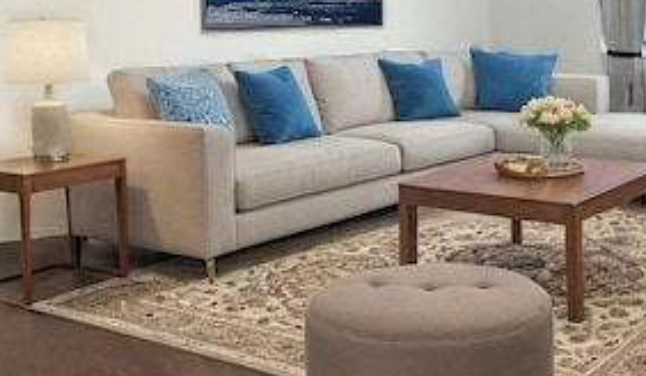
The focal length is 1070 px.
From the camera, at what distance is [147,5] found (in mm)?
5754

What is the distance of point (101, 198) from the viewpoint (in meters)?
5.03

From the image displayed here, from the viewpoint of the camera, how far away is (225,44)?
20.1 feet

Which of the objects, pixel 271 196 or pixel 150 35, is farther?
pixel 150 35

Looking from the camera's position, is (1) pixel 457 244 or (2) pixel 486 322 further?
(1) pixel 457 244

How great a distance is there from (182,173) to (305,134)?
1059mm

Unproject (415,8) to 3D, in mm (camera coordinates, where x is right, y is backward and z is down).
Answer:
(649, -7393, -1257)

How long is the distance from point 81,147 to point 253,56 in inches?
57.9

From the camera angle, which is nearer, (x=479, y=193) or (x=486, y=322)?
(x=486, y=322)

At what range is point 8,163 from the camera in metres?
4.73

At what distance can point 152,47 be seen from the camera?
19.0 ft

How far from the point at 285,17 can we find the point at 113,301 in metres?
2.55

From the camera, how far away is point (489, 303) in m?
2.78

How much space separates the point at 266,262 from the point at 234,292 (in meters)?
0.50

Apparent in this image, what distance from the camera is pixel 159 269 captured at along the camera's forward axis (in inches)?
194

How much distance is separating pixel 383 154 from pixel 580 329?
201 centimetres

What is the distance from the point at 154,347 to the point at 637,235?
251cm

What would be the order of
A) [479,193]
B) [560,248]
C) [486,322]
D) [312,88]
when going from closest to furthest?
[486,322]
[479,193]
[560,248]
[312,88]

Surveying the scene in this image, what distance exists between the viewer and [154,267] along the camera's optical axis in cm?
497

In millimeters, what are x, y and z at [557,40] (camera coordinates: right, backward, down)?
(1704, -7615, -1071)

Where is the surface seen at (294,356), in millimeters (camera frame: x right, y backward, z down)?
(-92, -3614, 560)

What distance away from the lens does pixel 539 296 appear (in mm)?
2881

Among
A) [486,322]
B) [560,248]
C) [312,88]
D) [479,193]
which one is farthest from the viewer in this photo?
[312,88]
